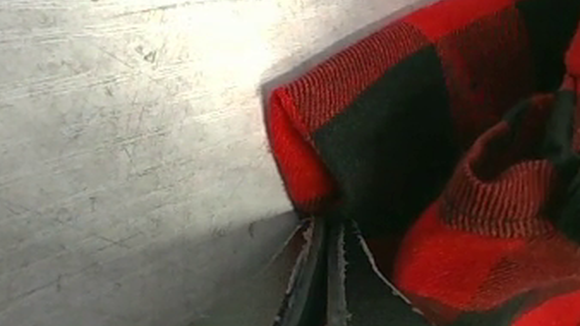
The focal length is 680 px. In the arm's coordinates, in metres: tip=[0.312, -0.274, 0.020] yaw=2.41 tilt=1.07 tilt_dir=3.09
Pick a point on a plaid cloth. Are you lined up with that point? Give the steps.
Plaid cloth: pixel (435, 132)
Where the gripper would land if it went straight down: (330, 231)
Offset right in the picture ≈ 0.026 m
Offset up in the picture ≈ 0.018 m
Picture right, in the arm's axes = (cos(yaw), sin(yaw)) = (cos(2.41), sin(2.41)) = (-0.744, 0.668)
Picture up, in the arm's axes = (-sin(yaw), cos(yaw)) = (-0.668, -0.744)
Move = offset right * picture right + offset up * picture up = 0.026 * (-0.744, 0.668) + 0.018 * (-0.668, -0.744) = (-0.031, 0.004) m
New position = tip + move = (0.312, -0.274) + (-0.031, 0.004) = (0.281, -0.270) m
Length of the move = sqrt((-0.031)^2 + 0.004^2) = 0.031 m
Lined up (within 0.02 m)? 0.031 >= 0.02, so no
